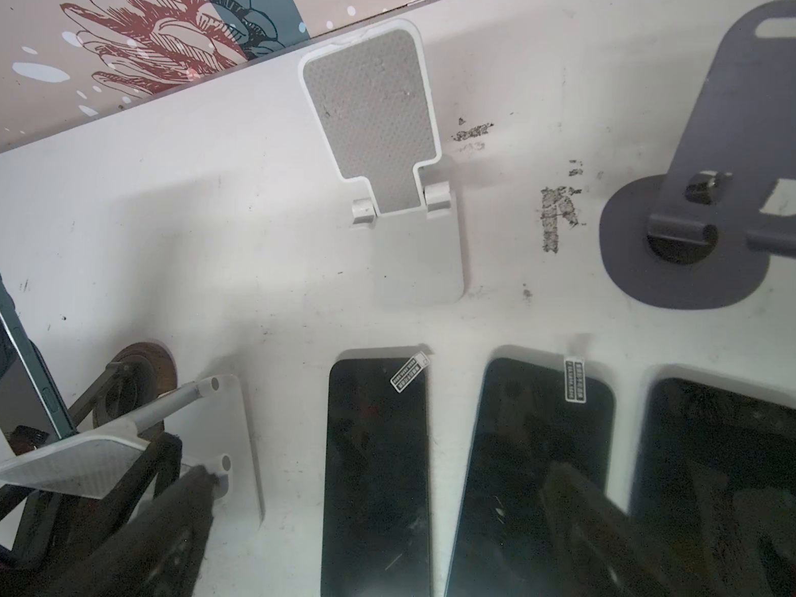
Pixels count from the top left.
- Operator question: is the grey stand at (767, 145) to the gripper's left in this view? (Y/N)
- N
- What's the distance to the grey stand at (767, 145) from the camera position? In cm, please.
- around 13.6 cm
- What is the up/down distance the TCP must travel in the tool frame to align with the grey stand at (767, 145)? In cm, please.
- up: 7.3 cm
